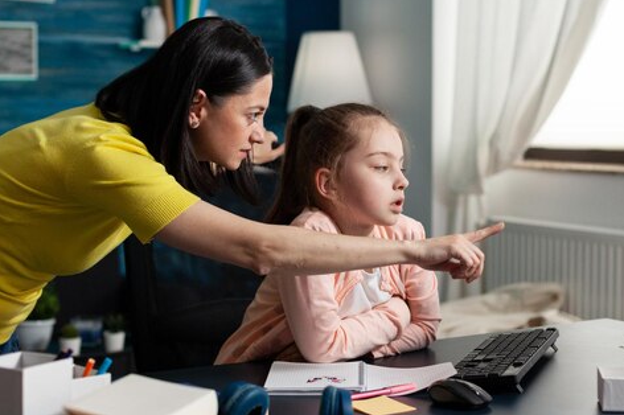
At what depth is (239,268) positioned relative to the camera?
7.83 ft

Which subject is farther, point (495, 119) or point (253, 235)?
point (495, 119)

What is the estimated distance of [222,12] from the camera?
186 inches

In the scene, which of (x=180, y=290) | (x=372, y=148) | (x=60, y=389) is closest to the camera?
(x=60, y=389)

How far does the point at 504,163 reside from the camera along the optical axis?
3917 mm

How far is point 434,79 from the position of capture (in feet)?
14.0

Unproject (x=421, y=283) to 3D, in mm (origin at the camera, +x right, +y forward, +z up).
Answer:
(200, 1858, -139)

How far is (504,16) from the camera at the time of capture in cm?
389

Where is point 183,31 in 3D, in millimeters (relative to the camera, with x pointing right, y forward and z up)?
(-202, 1580, 277)

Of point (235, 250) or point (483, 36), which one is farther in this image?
point (483, 36)

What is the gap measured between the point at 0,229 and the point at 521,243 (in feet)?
8.69

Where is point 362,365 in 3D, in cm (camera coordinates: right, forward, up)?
(8, 163, -25)

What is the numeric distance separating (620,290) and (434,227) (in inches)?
39.8

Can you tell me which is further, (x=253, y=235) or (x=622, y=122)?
(x=622, y=122)

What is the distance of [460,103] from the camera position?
413 centimetres

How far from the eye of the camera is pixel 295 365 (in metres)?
1.65

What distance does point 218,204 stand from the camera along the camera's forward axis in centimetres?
237

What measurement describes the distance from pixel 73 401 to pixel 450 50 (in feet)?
11.4

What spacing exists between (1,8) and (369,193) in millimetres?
2966

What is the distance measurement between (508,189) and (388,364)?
260 centimetres

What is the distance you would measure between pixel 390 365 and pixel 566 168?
2299 millimetres

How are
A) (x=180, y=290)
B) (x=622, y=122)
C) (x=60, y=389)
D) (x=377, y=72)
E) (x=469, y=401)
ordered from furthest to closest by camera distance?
(x=377, y=72), (x=622, y=122), (x=180, y=290), (x=469, y=401), (x=60, y=389)

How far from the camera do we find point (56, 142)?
4.88 feet
